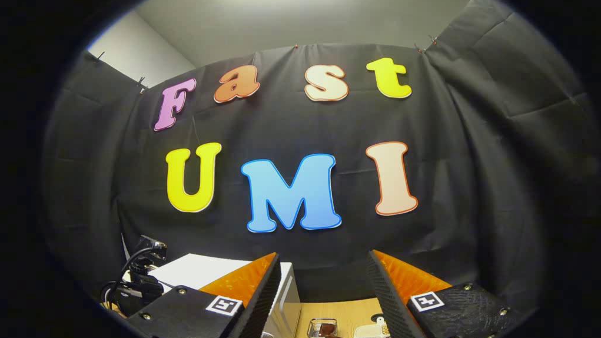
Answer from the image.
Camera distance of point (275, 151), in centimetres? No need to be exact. 69 cm
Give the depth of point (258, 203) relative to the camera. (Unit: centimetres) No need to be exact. 67 cm
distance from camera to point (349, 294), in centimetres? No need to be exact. 54 cm
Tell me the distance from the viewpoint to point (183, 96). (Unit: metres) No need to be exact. 0.77 m
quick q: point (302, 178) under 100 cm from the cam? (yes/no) yes
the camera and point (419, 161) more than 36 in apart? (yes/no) no
